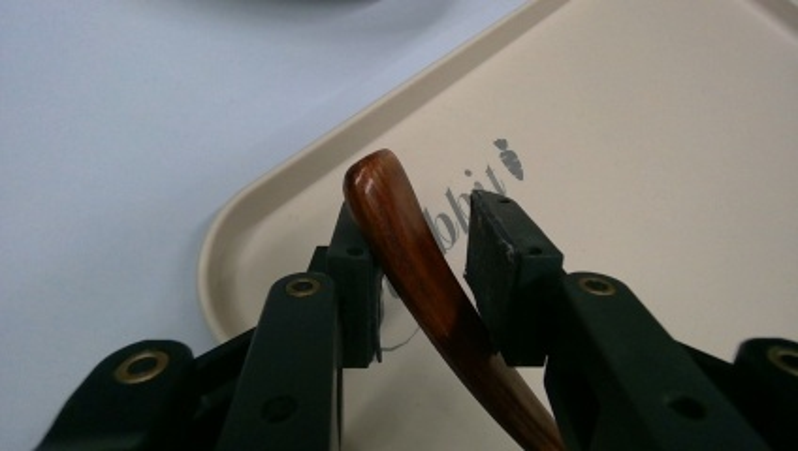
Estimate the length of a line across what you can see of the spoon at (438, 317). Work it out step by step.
Actual span ~ 1.2 cm
Edge pixels: (421, 328), (468, 300)
Apparent span = sqrt((468 - 421)**2 + (328 - 300)**2) = 55 px
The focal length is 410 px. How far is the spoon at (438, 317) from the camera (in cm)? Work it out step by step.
Distance from the camera = focal length * actual span / apparent span = 410 * 1.2 / 55 = 8.9 cm
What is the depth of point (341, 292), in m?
0.079
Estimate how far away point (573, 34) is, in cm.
20.5
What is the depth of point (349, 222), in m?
0.093
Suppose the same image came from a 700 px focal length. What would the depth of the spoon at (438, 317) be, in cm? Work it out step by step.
Distance from the camera = focal length * actual span / apparent span = 700 * 1.2 / 55 = 15.3 cm
